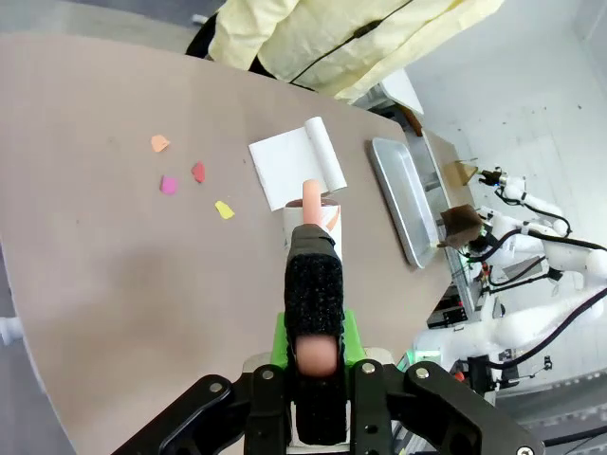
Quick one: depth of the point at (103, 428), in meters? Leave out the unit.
0.221
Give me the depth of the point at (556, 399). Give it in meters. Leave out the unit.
2.769
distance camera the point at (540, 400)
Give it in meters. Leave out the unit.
2.909
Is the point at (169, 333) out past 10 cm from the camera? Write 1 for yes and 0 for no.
1
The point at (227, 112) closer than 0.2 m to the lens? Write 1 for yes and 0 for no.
0
